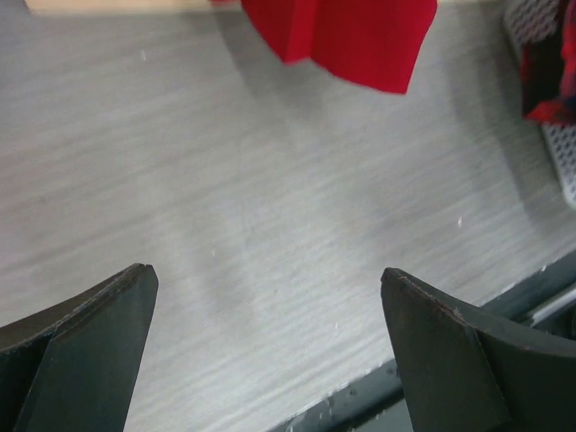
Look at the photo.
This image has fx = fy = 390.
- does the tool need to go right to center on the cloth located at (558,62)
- Yes.
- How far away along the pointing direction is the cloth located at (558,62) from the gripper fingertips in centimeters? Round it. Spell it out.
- Twenty-nine centimetres.
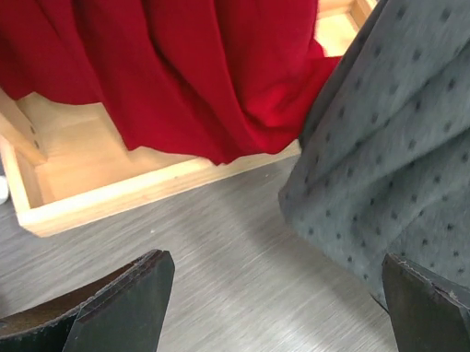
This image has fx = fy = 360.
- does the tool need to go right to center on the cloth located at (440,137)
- Yes.
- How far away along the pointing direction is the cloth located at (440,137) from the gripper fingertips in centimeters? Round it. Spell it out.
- Ten centimetres.
